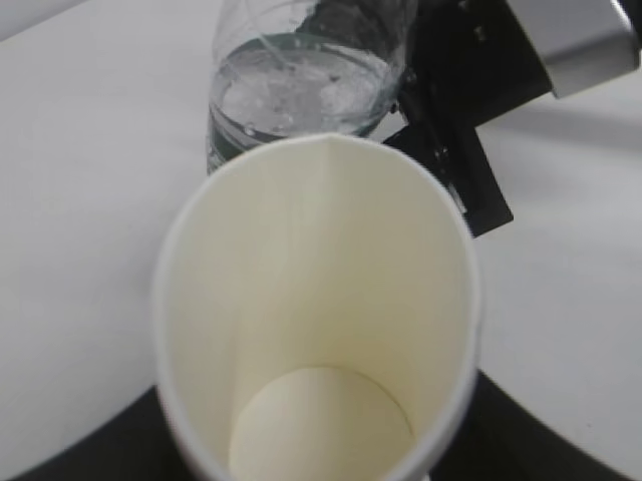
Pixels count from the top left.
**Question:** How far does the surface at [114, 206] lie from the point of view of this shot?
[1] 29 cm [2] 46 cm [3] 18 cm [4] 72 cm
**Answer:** 1

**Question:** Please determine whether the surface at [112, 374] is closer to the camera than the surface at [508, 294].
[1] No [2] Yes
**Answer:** 2

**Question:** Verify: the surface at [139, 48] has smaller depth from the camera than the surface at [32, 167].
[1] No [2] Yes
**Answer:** 1

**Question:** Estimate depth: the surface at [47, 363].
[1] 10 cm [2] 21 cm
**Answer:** 2

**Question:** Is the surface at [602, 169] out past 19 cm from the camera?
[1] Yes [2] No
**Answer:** 1

